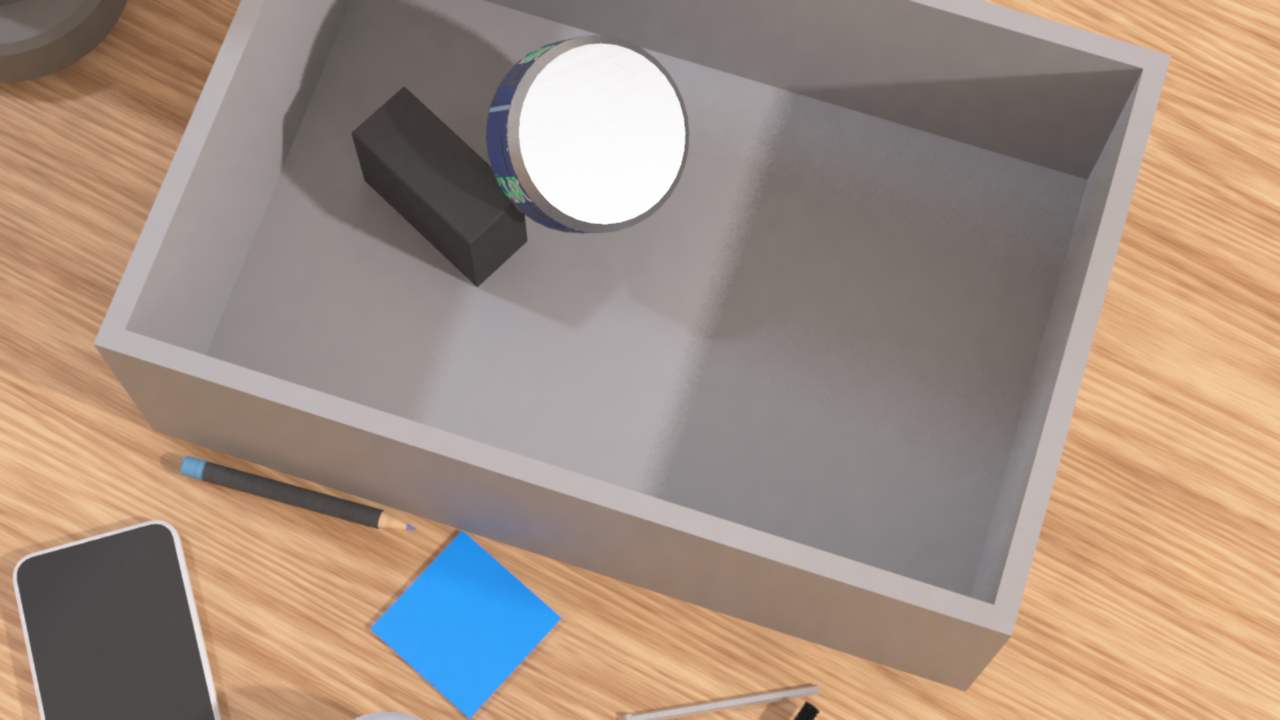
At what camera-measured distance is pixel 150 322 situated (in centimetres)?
91.0

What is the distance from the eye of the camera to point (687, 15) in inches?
39.70

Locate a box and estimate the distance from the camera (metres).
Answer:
(439, 186), 0.970 metres

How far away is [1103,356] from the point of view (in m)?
1.008

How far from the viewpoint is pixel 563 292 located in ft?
3.323

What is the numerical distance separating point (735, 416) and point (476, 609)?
145 mm

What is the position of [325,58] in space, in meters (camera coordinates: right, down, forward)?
(-0.150, -0.143, 1.046)

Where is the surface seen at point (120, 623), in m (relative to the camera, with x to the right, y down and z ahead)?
(-0.226, 0.115, 0.956)

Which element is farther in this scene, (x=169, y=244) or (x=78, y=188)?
(x=78, y=188)

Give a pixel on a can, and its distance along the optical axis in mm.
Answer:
(588, 135), 943 mm

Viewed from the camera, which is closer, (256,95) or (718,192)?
(256,95)

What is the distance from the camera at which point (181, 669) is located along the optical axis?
3.117 ft

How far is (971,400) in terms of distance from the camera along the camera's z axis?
0.998 meters

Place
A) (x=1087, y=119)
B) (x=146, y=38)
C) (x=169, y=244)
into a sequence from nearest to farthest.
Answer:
1. (x=169, y=244)
2. (x=1087, y=119)
3. (x=146, y=38)

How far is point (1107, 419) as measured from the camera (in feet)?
3.275

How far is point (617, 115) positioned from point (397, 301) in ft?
0.470

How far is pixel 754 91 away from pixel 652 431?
0.577 feet

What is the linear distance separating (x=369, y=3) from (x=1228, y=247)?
42.3cm

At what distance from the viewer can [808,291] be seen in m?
1.014
